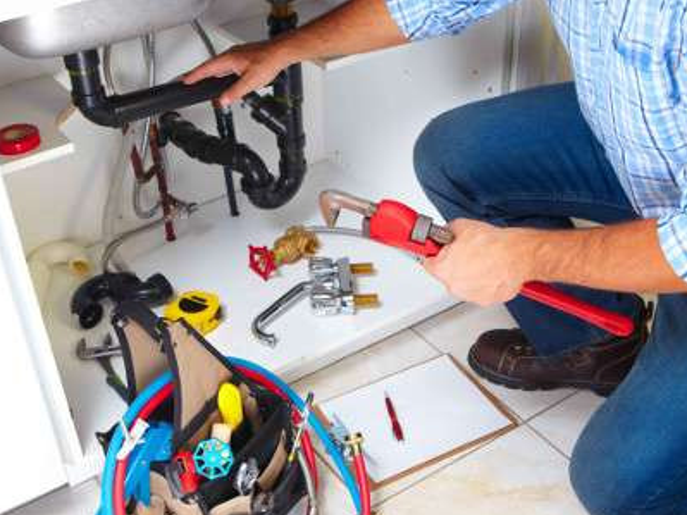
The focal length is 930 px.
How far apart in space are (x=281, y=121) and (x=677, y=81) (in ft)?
2.49

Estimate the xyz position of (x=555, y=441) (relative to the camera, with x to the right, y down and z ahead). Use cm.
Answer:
(33, 29, 147)

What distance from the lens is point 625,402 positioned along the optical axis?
1244mm

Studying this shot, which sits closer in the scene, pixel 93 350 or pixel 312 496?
pixel 312 496

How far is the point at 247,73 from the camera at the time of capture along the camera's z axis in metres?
1.40

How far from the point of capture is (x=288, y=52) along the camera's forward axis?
1393 millimetres

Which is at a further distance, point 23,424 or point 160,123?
point 160,123

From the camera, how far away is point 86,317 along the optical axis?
5.32ft

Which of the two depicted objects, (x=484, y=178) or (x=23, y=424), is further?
(x=484, y=178)

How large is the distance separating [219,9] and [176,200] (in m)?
0.36

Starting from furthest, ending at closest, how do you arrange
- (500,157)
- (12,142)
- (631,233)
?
(500,157) > (12,142) > (631,233)

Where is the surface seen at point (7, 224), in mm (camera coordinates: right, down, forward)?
(-385, -38, 1059)

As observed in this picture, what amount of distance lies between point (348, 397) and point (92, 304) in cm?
48

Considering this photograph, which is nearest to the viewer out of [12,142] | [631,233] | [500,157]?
[631,233]

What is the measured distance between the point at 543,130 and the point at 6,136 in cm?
76

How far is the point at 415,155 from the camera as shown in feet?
5.02

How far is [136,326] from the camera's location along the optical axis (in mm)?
1208

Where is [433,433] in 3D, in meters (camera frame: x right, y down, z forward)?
(0.14, 0.28, 1.49)

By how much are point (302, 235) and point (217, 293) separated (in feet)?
0.66

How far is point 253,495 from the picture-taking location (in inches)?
46.9

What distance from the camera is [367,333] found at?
162 centimetres

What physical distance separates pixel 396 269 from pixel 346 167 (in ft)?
1.24

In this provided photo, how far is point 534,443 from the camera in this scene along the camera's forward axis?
57.8 inches
